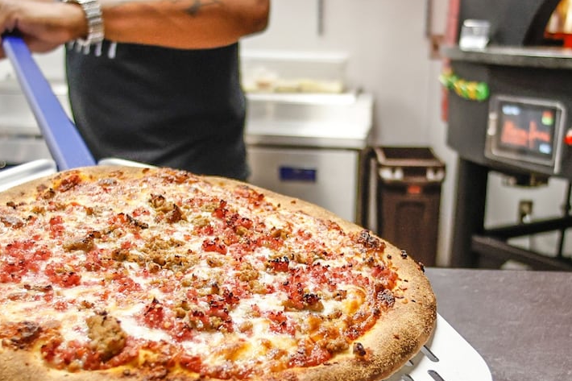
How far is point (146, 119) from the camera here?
162 centimetres

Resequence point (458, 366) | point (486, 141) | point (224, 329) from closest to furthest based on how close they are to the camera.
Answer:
point (458, 366) → point (224, 329) → point (486, 141)

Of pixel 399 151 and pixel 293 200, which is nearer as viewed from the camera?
pixel 293 200

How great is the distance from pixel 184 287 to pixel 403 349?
227mm

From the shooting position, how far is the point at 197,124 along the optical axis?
1.64m

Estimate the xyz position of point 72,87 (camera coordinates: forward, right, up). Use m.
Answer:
(1.77, -0.57, 0.30)

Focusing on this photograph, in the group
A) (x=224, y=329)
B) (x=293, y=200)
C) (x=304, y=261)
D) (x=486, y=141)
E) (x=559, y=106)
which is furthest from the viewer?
(x=486, y=141)

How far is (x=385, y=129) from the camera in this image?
10.2ft

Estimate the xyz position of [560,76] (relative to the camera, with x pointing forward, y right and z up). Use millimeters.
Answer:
(1327, 696, 284)

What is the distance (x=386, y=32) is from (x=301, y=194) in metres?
1.00

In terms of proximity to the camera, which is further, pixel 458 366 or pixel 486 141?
pixel 486 141

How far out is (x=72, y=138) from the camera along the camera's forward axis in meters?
0.93

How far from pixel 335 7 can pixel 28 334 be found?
275cm

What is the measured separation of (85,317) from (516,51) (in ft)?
4.02

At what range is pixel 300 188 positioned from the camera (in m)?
2.71

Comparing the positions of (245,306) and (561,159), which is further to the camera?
(561,159)

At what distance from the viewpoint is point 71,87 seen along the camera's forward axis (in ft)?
5.86

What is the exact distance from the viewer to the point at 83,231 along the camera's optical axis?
28.2 inches

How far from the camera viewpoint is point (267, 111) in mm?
2773

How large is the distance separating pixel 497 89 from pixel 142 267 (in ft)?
3.89

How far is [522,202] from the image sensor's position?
8.85 ft

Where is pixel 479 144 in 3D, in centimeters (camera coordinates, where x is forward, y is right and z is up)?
(162, 58, 13)

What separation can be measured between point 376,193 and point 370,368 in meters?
2.16
